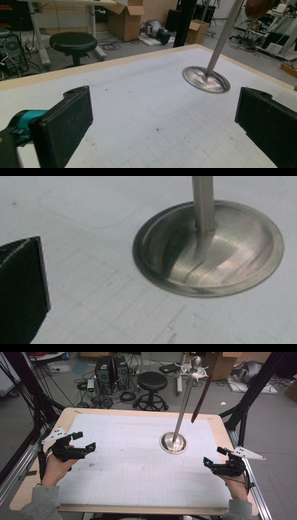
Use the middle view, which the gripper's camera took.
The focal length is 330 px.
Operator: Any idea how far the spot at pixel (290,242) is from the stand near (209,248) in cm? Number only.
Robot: 7.8
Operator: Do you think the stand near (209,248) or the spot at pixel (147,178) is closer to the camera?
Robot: stand near (209,248)
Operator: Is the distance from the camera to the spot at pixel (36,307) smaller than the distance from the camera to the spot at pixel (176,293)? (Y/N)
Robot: Y
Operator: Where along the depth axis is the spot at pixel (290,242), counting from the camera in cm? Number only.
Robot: 30.6
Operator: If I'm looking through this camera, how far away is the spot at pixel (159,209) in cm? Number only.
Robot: 38.1
